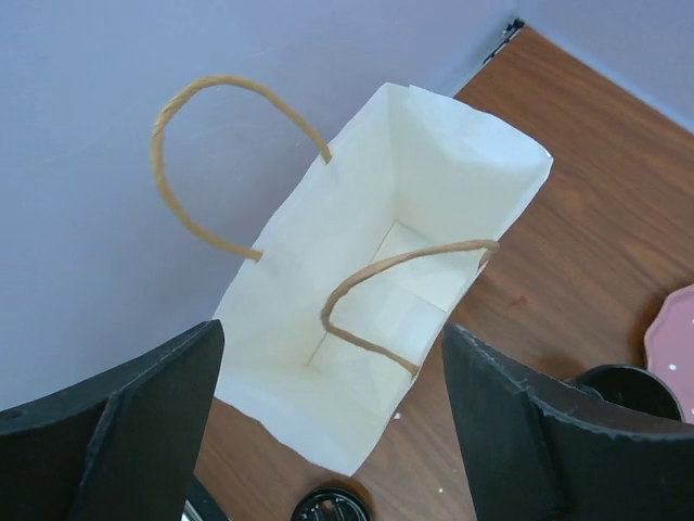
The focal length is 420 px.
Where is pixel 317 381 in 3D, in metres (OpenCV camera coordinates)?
(-0.039, 0.123, 0.444)

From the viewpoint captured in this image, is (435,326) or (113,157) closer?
(113,157)

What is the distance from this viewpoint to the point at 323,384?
1.467ft

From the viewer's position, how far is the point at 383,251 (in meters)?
0.520

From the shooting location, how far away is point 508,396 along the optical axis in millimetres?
88

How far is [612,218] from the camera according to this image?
49.2 centimetres

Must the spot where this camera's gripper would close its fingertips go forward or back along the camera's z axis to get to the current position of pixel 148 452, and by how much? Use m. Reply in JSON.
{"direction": "back", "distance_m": 0.054}

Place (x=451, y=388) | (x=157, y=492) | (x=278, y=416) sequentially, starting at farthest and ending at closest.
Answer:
(x=278, y=416) > (x=451, y=388) > (x=157, y=492)

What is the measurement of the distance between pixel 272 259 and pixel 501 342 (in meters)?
0.314

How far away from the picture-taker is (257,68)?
0.325 metres

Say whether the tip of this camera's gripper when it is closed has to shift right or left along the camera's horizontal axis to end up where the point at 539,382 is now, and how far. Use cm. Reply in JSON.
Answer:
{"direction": "right", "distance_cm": 5.0}

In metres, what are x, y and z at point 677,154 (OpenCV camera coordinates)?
(0.385, -0.130, 0.498)

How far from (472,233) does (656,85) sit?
33.7 centimetres

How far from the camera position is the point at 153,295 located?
0.432 m

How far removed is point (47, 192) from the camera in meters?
0.269

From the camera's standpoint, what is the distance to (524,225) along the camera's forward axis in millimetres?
505

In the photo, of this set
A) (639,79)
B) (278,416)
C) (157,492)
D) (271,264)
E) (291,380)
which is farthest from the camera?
(639,79)

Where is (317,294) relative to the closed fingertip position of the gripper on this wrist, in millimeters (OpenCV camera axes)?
(-27, 4, 251)

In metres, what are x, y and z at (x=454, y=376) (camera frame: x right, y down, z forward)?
(0.031, 0.034, 0.129)

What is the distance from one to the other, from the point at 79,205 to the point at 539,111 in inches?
20.34

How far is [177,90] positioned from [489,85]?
41.9cm

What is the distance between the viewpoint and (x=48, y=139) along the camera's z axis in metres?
0.246

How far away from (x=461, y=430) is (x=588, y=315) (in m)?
0.419

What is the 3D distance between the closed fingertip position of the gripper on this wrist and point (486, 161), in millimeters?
182

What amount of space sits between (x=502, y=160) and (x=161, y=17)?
0.221 meters

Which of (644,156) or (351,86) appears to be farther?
(644,156)

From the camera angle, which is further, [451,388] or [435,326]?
[435,326]
